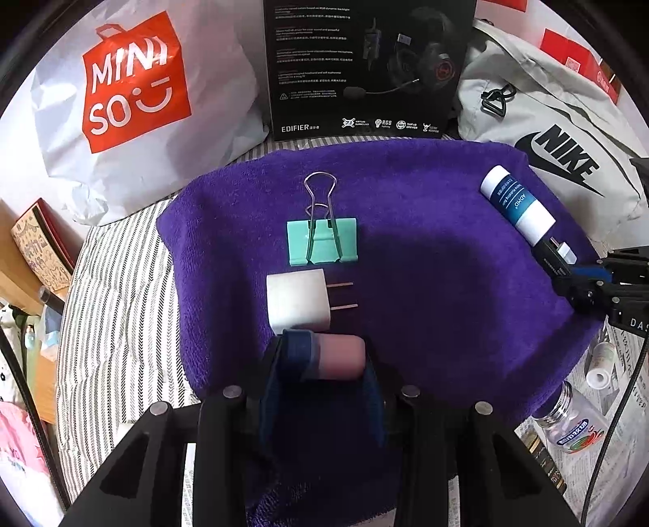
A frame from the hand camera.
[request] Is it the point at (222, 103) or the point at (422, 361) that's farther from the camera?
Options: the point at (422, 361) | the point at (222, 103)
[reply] the point at (222, 103)
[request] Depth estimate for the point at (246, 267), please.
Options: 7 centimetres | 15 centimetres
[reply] 15 centimetres
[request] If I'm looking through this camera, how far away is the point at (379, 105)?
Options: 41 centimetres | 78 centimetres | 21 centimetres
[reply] 21 centimetres
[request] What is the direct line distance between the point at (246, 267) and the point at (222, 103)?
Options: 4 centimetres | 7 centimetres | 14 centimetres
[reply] 14 centimetres
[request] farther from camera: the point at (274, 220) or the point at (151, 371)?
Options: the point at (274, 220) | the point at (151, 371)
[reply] the point at (274, 220)
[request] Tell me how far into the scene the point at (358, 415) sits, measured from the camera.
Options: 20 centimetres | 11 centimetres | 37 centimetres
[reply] 11 centimetres
